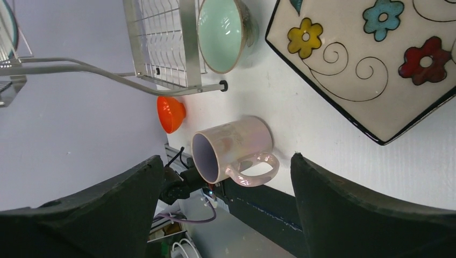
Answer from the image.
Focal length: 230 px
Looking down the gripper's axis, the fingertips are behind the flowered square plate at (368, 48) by 132 millimeters.
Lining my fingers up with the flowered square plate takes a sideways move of 143 millimeters right.
